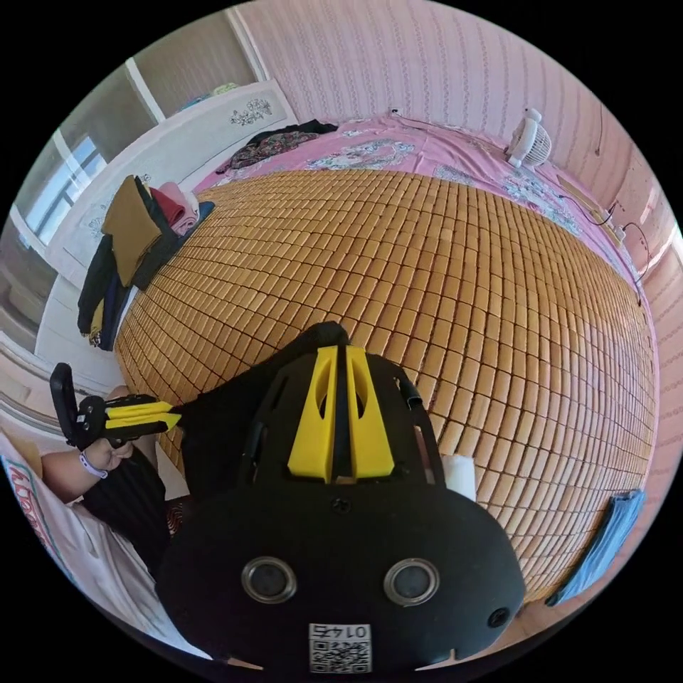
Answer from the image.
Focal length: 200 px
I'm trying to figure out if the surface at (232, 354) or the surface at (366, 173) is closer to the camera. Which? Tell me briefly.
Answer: The surface at (232, 354) is closer.
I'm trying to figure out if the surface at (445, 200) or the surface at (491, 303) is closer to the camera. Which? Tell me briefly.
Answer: The surface at (491, 303) is closer.
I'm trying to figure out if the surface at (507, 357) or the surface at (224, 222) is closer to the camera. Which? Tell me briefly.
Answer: The surface at (507, 357) is closer.
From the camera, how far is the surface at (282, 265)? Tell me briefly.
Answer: 348 mm from the camera.
